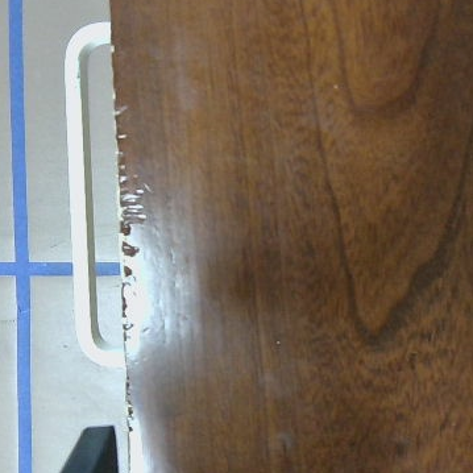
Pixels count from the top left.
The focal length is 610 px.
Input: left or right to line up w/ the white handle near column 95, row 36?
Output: left
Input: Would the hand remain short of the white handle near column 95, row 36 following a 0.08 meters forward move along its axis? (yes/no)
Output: Yes.
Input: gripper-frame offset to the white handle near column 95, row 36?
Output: Left 0.089 meters / up 0.129 meters / forward 0.149 meters.
